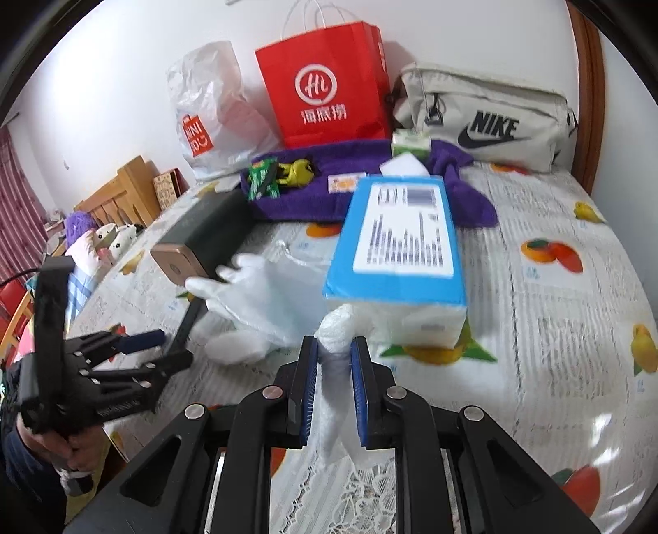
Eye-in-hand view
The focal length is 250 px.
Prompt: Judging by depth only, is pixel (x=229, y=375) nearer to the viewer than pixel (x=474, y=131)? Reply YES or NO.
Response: YES

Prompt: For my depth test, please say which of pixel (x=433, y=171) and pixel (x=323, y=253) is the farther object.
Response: pixel (x=433, y=171)

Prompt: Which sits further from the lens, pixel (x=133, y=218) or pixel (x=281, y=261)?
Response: pixel (x=133, y=218)

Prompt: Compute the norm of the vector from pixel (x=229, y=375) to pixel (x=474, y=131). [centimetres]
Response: roughly 48.3 cm

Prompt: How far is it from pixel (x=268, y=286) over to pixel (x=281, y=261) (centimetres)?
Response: roughly 5.2 cm

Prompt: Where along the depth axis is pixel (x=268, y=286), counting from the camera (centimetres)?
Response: roughly 22.5 cm

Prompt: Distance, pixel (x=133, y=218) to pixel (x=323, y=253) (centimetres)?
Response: roughly 126.8 cm

